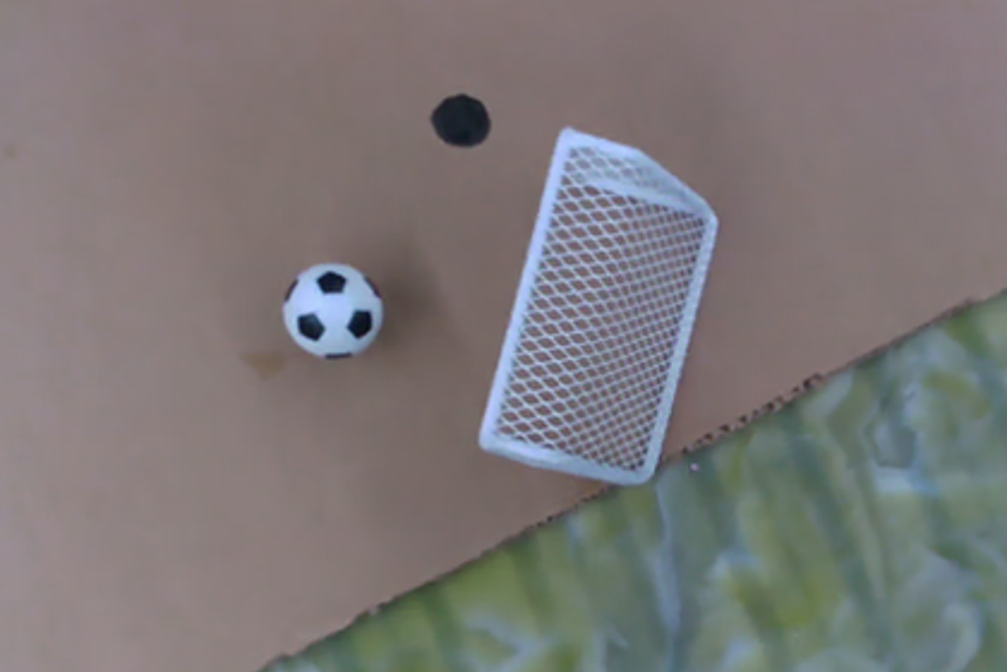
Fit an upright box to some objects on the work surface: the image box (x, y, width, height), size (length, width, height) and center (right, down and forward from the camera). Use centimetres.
- white toy soccer goal: [480, 130, 237, 355], [11.4, 6.1, 7.1], [4.0, -0.5, 40.2] cm

